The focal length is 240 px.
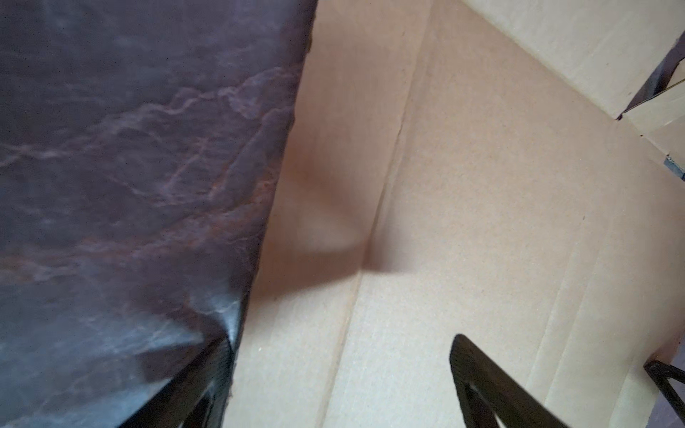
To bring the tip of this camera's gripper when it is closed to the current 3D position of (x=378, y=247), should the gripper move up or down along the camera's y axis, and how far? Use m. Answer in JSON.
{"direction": "up", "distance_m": 0.035}

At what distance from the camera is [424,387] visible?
139 millimetres

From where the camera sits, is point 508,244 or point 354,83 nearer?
point 354,83

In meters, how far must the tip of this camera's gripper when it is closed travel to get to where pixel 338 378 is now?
0.036

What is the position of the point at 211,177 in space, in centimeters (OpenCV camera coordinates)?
(-4.5, -1.2, 8.5)

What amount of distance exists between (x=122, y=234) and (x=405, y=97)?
0.375 feet

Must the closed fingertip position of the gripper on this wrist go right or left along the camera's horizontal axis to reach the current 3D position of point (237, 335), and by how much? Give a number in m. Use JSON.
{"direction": "left", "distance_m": 0.041}

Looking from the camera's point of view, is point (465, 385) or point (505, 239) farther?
point (505, 239)

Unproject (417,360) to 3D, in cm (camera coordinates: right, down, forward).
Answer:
(4.3, 7.7, 13.3)

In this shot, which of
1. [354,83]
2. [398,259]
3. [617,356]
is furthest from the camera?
[617,356]

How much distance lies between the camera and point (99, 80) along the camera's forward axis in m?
0.070

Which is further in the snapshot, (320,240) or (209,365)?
(320,240)

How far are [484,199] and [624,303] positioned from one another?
0.208 m

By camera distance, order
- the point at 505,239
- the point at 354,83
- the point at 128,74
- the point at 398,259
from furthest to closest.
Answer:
the point at 505,239, the point at 398,259, the point at 354,83, the point at 128,74

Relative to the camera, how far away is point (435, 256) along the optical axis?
12.5 centimetres

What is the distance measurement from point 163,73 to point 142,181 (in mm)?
32

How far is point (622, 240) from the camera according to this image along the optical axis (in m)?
0.190

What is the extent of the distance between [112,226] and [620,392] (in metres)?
0.426

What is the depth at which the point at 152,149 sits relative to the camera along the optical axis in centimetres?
7.7

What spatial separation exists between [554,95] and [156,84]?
0.186 m

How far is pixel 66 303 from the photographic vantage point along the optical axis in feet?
0.251

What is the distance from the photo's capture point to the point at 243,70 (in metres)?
0.083

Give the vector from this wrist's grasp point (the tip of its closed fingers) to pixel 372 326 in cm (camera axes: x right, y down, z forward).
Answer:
(1.7, 0.2, 2.7)

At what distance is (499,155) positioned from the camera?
0.413 feet

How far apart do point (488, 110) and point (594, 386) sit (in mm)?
269

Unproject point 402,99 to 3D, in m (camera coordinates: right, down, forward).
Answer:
(0.027, -0.045, 0.102)

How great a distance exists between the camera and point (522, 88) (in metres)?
0.123
